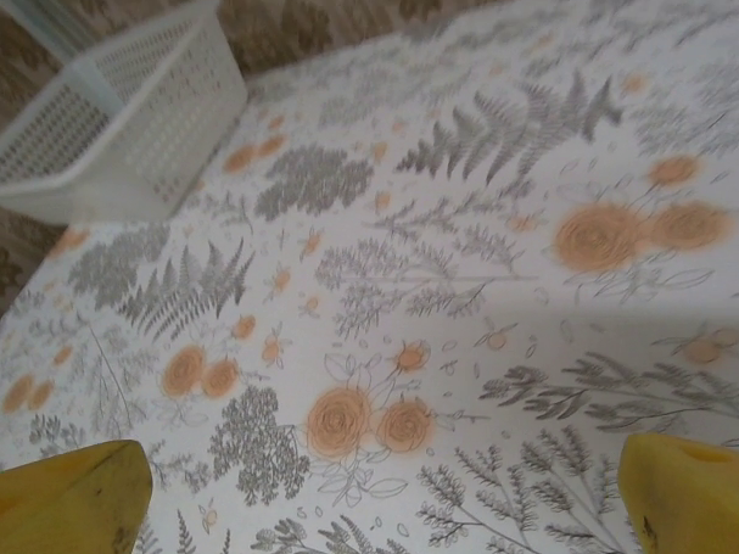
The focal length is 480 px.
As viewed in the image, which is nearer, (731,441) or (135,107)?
(731,441)

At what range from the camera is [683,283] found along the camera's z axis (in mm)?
217

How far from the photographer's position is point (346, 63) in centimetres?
49.8

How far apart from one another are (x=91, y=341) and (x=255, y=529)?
275 mm

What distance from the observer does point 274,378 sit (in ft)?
0.999

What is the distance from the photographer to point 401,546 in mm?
213

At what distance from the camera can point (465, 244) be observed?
29.1 cm

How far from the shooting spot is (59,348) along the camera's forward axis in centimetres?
45.4

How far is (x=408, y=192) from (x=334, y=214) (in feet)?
0.204

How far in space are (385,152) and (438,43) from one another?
138 millimetres

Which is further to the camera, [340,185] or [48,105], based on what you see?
[48,105]

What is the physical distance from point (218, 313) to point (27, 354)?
256 mm

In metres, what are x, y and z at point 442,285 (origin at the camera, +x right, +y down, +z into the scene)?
(0.044, 0.005, 0.283)

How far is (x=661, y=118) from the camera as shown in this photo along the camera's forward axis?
0.273 metres

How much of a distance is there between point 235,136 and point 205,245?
0.516 feet

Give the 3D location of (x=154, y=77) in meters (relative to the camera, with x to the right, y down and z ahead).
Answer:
(-0.193, -0.179, 0.427)

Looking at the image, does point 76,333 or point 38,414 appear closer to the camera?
point 38,414

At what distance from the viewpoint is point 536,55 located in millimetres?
361

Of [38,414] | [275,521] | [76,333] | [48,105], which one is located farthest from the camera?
[48,105]

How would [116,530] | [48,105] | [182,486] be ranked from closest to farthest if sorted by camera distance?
[116,530] → [182,486] → [48,105]

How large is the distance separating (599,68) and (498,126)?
0.076 metres

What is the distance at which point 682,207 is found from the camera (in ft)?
0.779

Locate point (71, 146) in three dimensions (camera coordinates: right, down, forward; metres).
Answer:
(-0.416, -0.182, 0.665)
